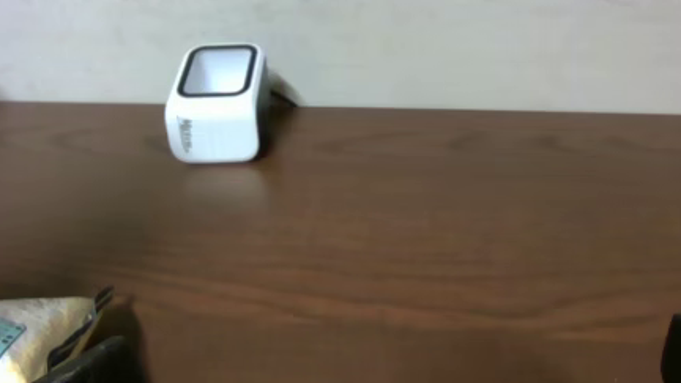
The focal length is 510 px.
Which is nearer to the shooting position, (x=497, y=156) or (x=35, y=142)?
(x=497, y=156)

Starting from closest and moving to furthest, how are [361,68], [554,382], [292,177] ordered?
[554,382] < [292,177] < [361,68]

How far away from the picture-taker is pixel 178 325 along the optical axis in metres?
0.336

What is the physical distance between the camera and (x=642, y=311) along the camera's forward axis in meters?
0.305

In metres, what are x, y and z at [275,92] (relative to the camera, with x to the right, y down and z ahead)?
(-0.076, -0.119, 0.619)

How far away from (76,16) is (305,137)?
1.008 feet

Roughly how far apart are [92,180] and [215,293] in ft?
0.732

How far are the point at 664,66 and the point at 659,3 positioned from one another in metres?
0.069

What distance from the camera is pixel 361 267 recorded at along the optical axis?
1.204ft

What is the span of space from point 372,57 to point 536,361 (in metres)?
0.388

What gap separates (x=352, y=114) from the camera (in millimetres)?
594

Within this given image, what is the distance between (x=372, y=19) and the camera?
548 millimetres

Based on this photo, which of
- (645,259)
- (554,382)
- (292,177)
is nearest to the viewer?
(554,382)

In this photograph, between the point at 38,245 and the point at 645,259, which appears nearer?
the point at 645,259

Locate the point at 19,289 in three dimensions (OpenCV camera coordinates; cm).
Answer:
(-22.2, 6.8, 37.9)

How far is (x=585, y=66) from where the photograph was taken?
532mm

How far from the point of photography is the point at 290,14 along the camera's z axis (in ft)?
1.845

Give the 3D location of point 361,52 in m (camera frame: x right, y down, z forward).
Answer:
(0.025, -0.155, 0.571)

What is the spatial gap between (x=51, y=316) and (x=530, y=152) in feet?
1.351

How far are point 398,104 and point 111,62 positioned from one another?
348mm

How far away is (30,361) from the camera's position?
0.255 metres

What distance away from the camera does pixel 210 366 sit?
305 mm

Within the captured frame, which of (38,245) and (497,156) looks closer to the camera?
(38,245)
